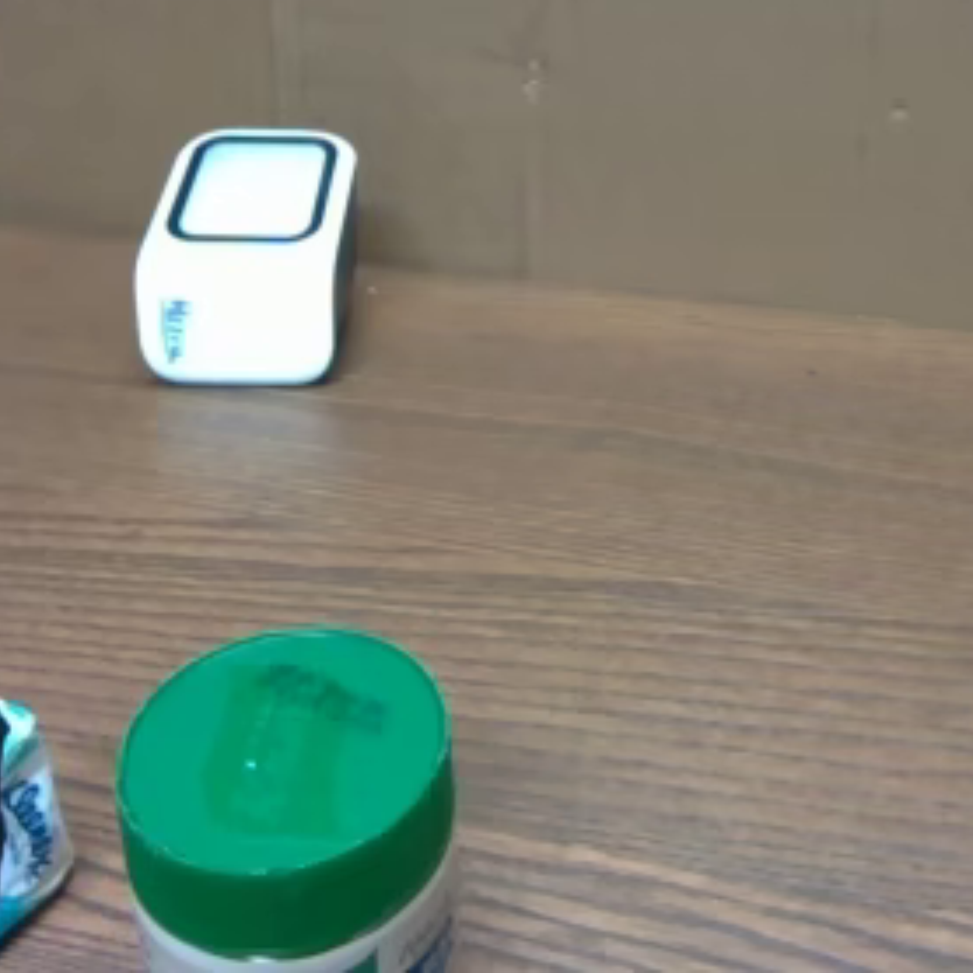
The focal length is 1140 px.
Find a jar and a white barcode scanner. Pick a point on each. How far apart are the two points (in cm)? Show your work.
Jar: pixel (281, 778), depth ~ 21.3 cm
White barcode scanner: pixel (243, 271), depth ~ 50.8 cm
Difference in the image plane ~ 15.0 cm
Depth difference = 50.8 - 21.3 = 29.5 cm
Distance = sqrt(difference in the image plane**2 + depth difference**2) = sqrt(15.0**2 + 29.5**2) = 33.1 cm
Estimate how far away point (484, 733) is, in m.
0.342
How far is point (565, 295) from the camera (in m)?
0.639
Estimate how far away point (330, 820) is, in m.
0.203
